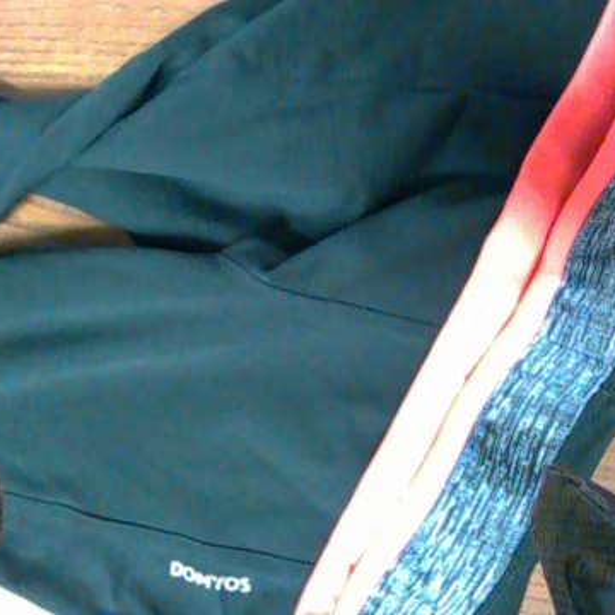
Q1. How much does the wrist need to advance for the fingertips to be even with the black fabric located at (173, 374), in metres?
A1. Close to 0.150 m.

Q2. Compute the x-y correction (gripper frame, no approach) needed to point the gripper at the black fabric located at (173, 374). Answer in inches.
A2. Move 1.8 in to the left and 2.6 in down.

